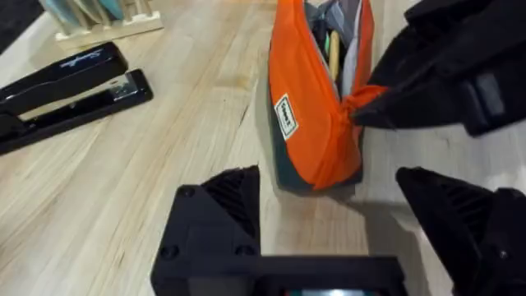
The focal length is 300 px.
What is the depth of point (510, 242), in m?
0.110
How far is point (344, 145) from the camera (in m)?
0.213
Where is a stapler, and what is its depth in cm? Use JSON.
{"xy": [83, 87], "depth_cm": 28.6}
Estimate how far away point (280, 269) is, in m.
0.119
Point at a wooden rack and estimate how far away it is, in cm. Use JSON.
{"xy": [76, 36], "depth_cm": 36.4}
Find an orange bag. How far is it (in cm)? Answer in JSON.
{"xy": [316, 136], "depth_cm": 22.6}
